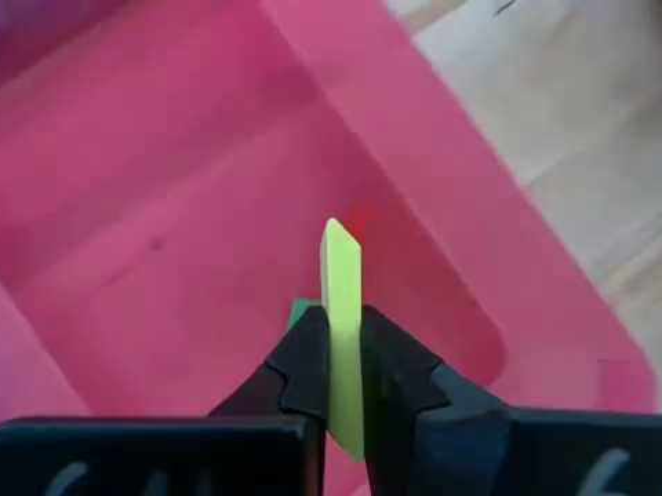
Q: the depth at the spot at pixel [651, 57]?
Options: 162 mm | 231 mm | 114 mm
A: 231 mm
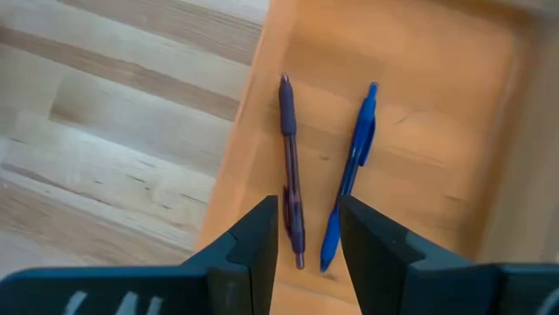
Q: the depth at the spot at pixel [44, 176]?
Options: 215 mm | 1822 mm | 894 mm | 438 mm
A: 215 mm
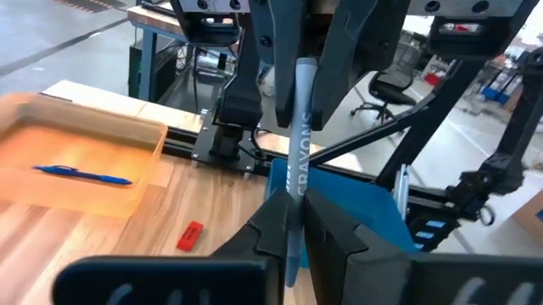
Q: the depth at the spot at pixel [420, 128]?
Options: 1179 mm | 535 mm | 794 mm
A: 535 mm
